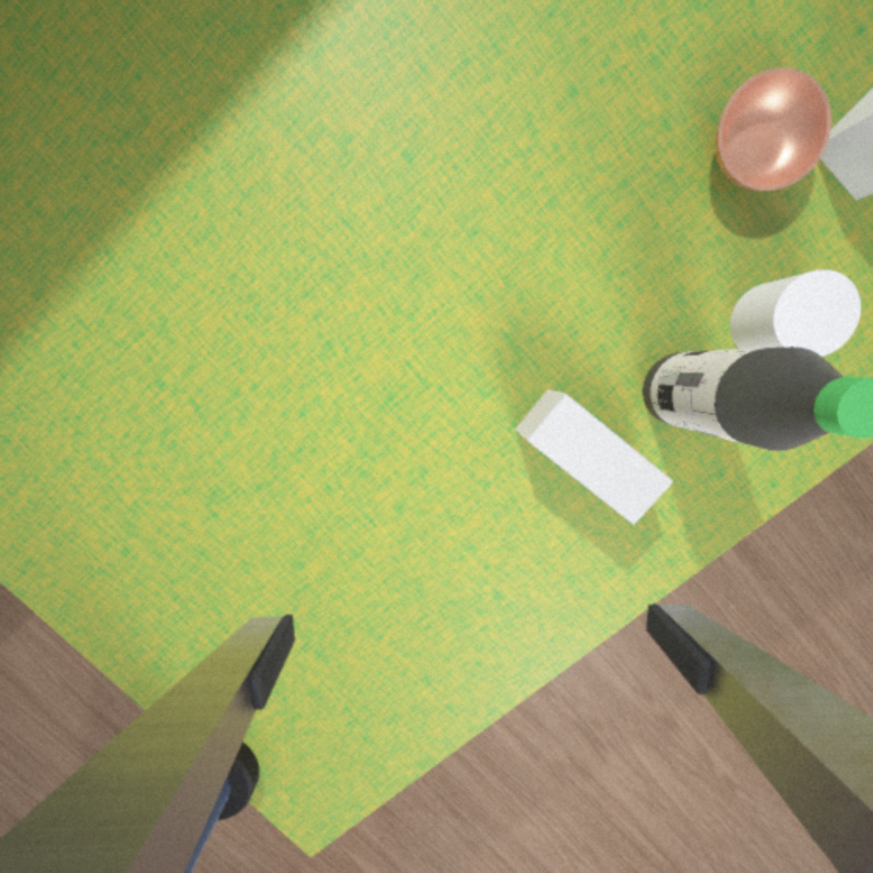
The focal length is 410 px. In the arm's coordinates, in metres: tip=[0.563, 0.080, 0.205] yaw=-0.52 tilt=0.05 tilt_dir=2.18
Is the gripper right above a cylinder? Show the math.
Cylinder: at (797, 314)
Going straight down, the gripper lands at: (451, 433)
Error right in the image ≈ 0.258 m
Error up in the image ≈ 0.095 m
Image right, in the arm's axes = (cos(yaw), sin(yaw)) = (cos(-0.52), sin(-0.52)) = (0.868, -0.497)
Image up, in the arm's axes = (-sin(yaw), cos(yaw)) = (0.497, 0.868)
Move = error right × image right + error up × image up = 0.258 × (0.868, -0.497) + 0.095 × (0.497, 0.868) = (0.271, -0.046) m
New position = tip + move = (0.563, 0.080) + (0.271, -0.046) = (0.834, 0.034) m
Length of the move = √(0.271² + (-0.046)²) = 0.275 m
Lined up (within 0.02 m)? 0.275 ≥ 0.02, so no
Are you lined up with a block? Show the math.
Block: at (593, 454)
Going straight down, the gripper lands at: (451, 433)
Error right in the image ≈ 0.110 m
Error up in the image ≈ -0.009 m
Image right, in the arm's axes = (cos(yaw), sin(yaw)) = (cos(-0.52), sin(-0.52)) = (0.868, -0.497)
Image up, in the arm's axes = (-sin(yaw), cos(yaw)) = (0.497, 0.868)
Move = error right × image right + error up × image up = 0.110 × (0.868, -0.497) + (-0.009) × (0.497, 0.868) = (0.091, -0.062) m
New position = tip + move = (0.563, 0.080) + (0.091, -0.062) = (0.654, 0.018) m
Length of the move = √(0.091² + (-0.062)²) = 0.110 m
Lined up (within 0.02 m)? 0.110 ≥ 0.02, so no
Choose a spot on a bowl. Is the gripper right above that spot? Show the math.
Bowl: at (774, 130)
Going straight down, the gripper lands at: (451, 433)
Error right in the image ≈ 0.257 m
Error up in the image ≈ 0.239 m
Image right, in the arm's axes = (cos(yaw), sin(yaw)) = (cos(-0.52), sin(-0.52)) = (0.868, -0.497)
Image up, in the arm's axes = (-sin(yaw), cos(yaw)) = (0.497, 0.868)
Move = error right × image right + error up × image up = 0.257 × (0.868, -0.497) + 0.239 × (0.497, 0.868) = (0.342, 0.080) m
New position = tip + move = (0.563, 0.080) + (0.342, 0.080) = (0.905, 0.160) m
Length of the move = √(0.342² + 0.080²) = 0.351 m
Lined up (within 0.02 m)? 0.351 ≥ 0.02, so no
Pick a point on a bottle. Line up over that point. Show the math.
Bottle: at (759, 396)
Going straight down, the gripper lands at: (451, 433)
Error right in the image ≈ 0.177 m
Error up in the image ≈ 0.040 m
Image right, in the arm's axes = (cos(yaw), sin(yaw)) = (cos(-0.52), sin(-0.52)) = (0.868, -0.497)
Image up, in the arm's axes = (-sin(yaw), cos(yaw)) = (0.497, 0.868)
Move = error right × image right + error up × image up = 0.177 × (0.868, -0.497) + 0.040 × (0.497, 0.868) = (0.174, -0.053) m
New position = tip + move = (0.563, 0.080) + (0.174, -0.053) = (0.737, 0.027) m
Length of the move = √(0.174² + (-0.053)²) = 0.182 m
Lined up before the move (within 0.02 m)? 0.182 ≥ 0.02, so no
